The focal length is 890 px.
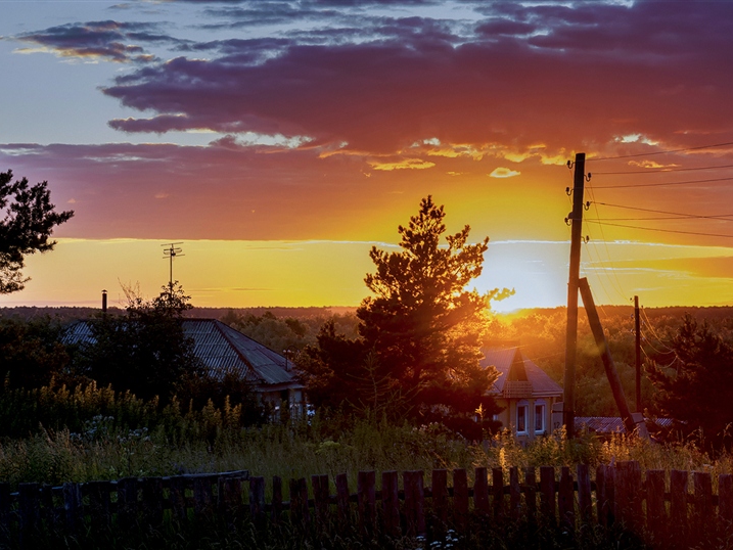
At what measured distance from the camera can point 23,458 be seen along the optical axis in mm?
11591

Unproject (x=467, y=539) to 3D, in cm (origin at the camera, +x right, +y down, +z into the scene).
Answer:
(106, 277, 932)

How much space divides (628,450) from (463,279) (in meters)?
23.3

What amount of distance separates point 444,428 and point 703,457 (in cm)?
602

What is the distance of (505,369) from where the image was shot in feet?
186

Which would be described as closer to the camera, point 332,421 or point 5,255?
point 332,421

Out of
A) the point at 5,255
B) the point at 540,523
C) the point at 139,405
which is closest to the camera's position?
the point at 540,523

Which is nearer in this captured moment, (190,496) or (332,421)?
(190,496)

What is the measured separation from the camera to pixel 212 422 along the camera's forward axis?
17775mm

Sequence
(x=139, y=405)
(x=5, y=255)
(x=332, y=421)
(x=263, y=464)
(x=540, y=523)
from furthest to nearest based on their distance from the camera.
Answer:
(x=5, y=255) → (x=139, y=405) → (x=332, y=421) → (x=263, y=464) → (x=540, y=523)

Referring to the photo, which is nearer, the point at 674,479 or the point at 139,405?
the point at 674,479

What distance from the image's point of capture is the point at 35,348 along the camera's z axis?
35695 millimetres

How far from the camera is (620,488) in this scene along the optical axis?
31.5 ft

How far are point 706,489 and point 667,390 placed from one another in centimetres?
3288

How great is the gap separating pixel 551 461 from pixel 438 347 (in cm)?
2246

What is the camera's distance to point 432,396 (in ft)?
111

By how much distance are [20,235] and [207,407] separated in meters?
19.3

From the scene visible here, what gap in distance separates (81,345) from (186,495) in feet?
111

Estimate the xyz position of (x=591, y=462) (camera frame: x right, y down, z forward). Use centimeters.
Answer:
(319, 266, 1260)

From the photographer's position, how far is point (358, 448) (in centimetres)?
1313

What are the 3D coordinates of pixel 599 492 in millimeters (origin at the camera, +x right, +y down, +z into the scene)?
(2535, 2363, 9672)

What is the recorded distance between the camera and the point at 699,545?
9357 mm

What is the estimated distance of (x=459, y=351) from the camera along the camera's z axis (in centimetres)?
3518
